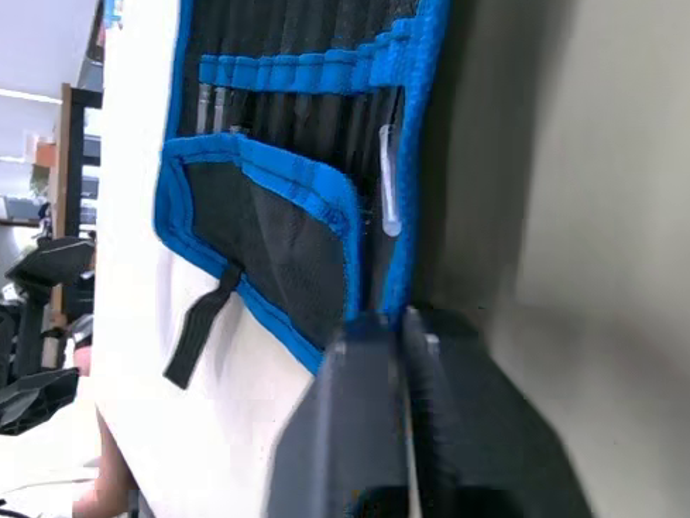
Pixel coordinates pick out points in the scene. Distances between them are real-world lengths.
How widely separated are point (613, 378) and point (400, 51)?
0.072 m

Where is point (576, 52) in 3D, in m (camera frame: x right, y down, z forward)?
(0.037, -0.033, 0.090)

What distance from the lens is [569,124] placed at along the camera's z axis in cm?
9.1

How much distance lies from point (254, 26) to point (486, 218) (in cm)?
12.8

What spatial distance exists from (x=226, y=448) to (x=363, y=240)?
148mm

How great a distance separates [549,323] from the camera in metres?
0.092

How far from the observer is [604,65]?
86mm

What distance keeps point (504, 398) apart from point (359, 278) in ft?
0.164

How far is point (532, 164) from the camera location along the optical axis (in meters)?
0.096

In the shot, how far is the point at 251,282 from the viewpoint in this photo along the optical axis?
7.98 inches

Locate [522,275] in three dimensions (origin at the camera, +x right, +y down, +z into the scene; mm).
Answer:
(31, 3, 97)

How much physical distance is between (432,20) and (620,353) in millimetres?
65

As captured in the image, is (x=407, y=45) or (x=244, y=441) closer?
(x=407, y=45)

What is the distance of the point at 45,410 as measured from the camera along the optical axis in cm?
30.3

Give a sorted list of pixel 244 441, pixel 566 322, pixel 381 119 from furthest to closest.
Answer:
pixel 244 441 → pixel 381 119 → pixel 566 322

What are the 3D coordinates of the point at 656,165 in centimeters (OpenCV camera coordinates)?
(4.5, -1.3, 7.9)

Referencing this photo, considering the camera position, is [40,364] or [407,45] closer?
[407,45]

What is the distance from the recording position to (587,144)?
0.088 metres

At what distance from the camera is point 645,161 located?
80 millimetres

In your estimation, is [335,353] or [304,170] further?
[304,170]

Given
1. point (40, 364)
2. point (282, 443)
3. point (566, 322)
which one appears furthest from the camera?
point (40, 364)

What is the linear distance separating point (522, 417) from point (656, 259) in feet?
0.100

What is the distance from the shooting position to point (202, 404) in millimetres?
262
